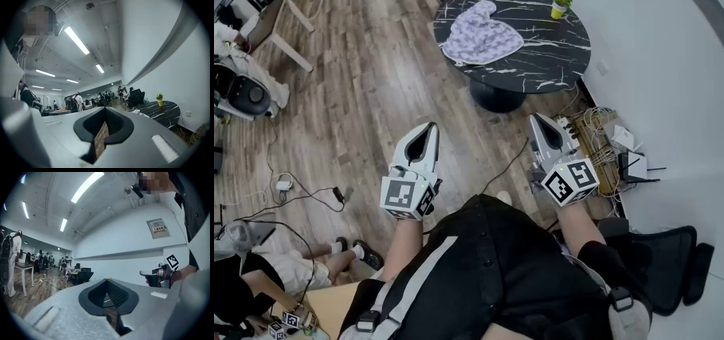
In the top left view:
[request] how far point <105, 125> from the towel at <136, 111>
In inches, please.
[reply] 63.5 in
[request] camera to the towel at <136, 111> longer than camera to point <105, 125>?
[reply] no
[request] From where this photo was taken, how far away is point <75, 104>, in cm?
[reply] 155.2 cm
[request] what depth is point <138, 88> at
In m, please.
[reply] 2.136 m
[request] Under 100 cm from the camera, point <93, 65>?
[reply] no
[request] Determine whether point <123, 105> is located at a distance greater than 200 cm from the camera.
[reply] yes
